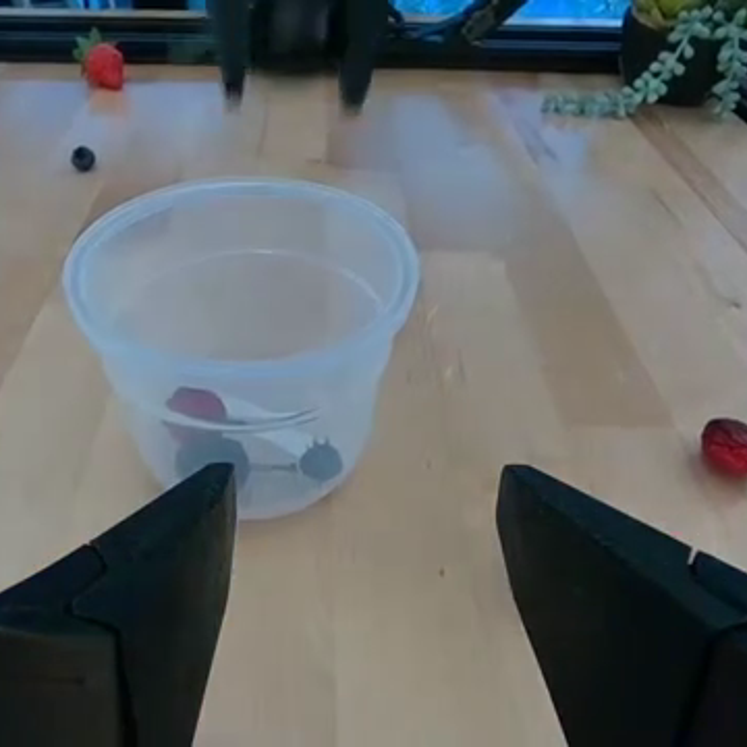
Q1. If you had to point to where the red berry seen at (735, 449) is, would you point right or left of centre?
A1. right

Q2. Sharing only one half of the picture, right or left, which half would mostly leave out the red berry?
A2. left

